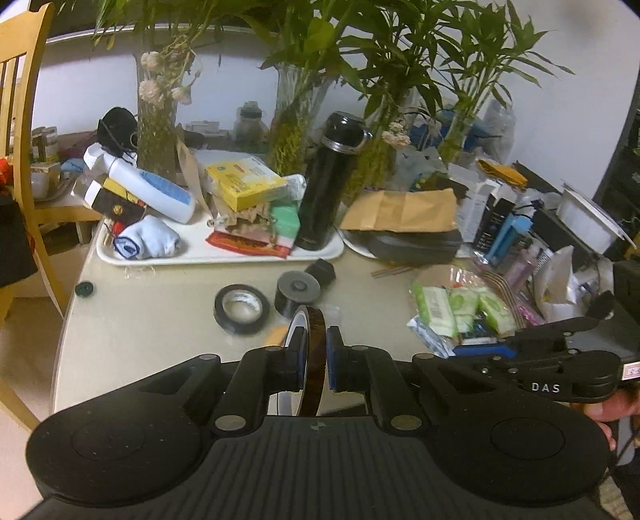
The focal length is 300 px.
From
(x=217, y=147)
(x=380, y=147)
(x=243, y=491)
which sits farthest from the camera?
(x=217, y=147)

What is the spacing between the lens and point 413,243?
50.9 centimetres

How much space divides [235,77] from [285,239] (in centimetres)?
73.5

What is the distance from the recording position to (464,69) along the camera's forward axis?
0.551 m

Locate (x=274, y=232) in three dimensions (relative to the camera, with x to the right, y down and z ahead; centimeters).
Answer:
(-6.8, -5.4, 46.6)

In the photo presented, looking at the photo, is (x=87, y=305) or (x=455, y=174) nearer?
(x=87, y=305)

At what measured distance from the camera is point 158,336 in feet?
1.051

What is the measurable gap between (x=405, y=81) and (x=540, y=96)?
3.529 feet

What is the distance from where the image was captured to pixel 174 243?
408 millimetres

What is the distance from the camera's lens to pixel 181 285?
39.1cm

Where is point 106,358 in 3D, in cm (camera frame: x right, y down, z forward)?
(-24.6, 10.7, 27.1)

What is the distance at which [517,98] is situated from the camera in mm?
1053

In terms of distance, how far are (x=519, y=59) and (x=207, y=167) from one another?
777mm

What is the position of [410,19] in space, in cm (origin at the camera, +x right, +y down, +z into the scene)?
(19.7, -52.1, 44.2)

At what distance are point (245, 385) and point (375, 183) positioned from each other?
659 millimetres

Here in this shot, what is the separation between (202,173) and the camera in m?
0.450

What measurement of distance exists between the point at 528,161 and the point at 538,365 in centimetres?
142.1

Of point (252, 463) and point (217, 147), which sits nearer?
point (252, 463)

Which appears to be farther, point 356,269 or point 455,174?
point 455,174

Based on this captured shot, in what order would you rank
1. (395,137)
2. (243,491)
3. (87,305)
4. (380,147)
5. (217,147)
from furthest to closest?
(217,147), (380,147), (395,137), (87,305), (243,491)

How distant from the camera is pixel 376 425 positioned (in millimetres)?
62

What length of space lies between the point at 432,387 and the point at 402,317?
0.411 metres

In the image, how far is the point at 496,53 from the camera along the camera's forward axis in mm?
496
